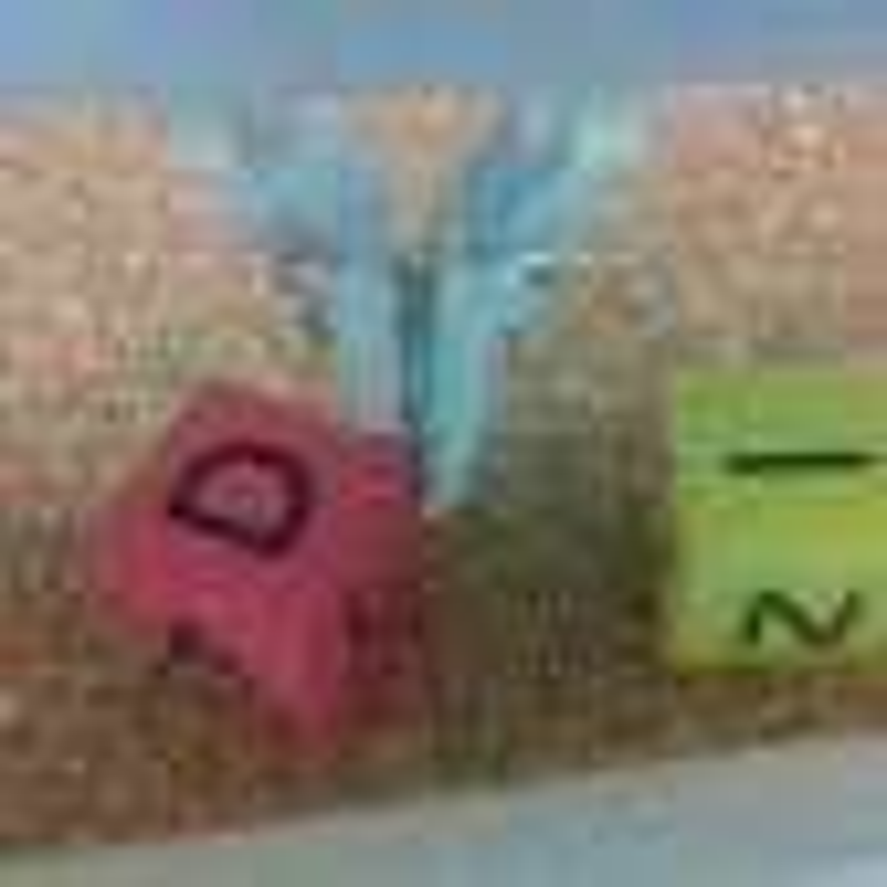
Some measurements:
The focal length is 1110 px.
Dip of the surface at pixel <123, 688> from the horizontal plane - 0 degrees
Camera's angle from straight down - 32 degrees
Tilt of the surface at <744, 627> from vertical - 2 degrees
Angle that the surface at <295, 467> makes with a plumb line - 27 degrees
